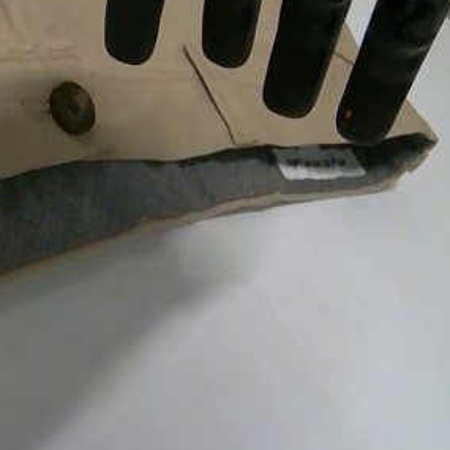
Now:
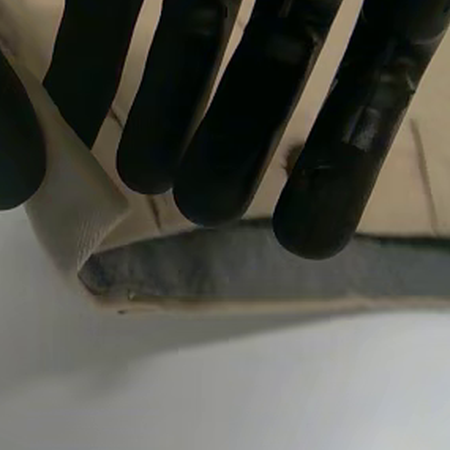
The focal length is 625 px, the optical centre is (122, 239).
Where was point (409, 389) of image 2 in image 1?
[99, 390]
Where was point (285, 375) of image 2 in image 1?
out of view
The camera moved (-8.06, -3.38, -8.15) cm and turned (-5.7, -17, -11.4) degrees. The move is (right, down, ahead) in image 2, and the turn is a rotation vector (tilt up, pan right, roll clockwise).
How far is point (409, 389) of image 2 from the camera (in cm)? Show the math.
In image 1: (99, 390)
Lens distortion: small
With the camera's turn undone = (99, 390) rotated by (5.7, 17, 11.4) degrees = (262, 340)
Disparity in x = 262 − 409 = -147 px
Pixels from centre = 262 − 122 = 140 px
Depth = (focal length × move right − pixels from centre × move ahead) / disparity = (625 × (-8.06) − 140 × (-8.15)) / (-147) = (-5037.5 − (-1141)) / (-147) = -3896.5 / (-147) = 26.5 cm
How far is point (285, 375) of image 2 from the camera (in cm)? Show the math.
In image 1: out of view, so can't triangulate
Estimated depth ≈ 23.7 cm
